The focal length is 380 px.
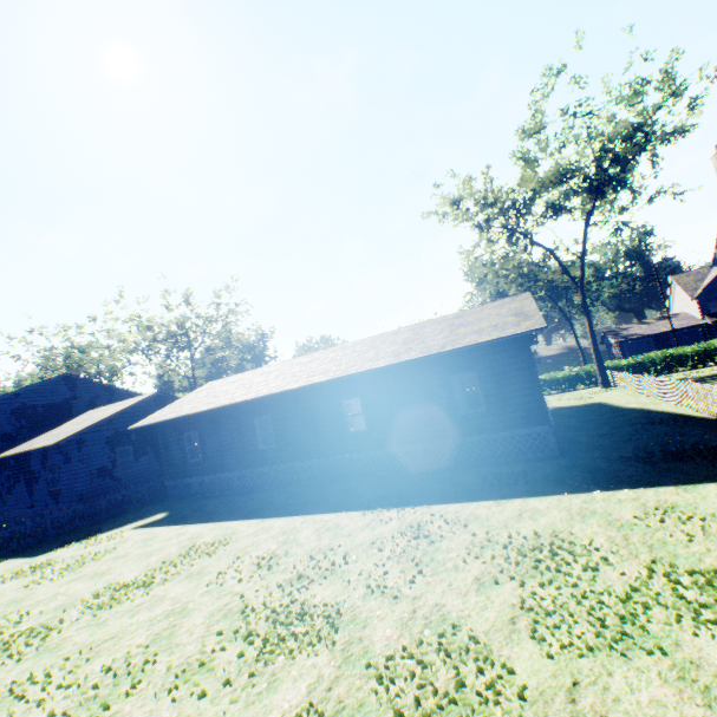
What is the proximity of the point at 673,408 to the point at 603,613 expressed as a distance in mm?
16548

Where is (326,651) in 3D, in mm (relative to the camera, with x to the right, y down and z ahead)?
(-467, 4285, 5539)

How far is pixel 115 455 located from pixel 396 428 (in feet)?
58.3

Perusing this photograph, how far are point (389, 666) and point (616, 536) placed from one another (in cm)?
490

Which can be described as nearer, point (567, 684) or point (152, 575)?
point (567, 684)

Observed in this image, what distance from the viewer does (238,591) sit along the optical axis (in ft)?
26.7

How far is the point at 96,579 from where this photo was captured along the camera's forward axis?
1087 cm

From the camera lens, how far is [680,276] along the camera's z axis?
184 feet

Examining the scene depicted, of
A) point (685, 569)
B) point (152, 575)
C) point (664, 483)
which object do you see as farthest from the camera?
point (152, 575)

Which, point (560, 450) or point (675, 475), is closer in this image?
point (675, 475)

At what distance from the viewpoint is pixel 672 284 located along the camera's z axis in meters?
57.5

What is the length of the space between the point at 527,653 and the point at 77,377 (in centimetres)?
3607

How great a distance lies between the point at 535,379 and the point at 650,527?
23.5 feet

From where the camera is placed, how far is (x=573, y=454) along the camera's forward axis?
13.2 meters

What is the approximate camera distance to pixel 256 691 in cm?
503

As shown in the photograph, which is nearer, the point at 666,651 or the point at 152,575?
the point at 666,651

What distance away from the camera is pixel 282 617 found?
672 centimetres

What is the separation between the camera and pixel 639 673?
4.07 metres

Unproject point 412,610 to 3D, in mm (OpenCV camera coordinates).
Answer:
(873, 4053, 6099)

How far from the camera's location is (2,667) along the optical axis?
7046mm

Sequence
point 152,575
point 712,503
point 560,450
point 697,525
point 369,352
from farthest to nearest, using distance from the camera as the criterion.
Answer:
1. point 369,352
2. point 560,450
3. point 152,575
4. point 712,503
5. point 697,525

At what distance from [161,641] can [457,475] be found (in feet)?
32.7

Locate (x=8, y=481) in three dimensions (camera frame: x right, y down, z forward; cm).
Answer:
(-2385, 840, 2577)
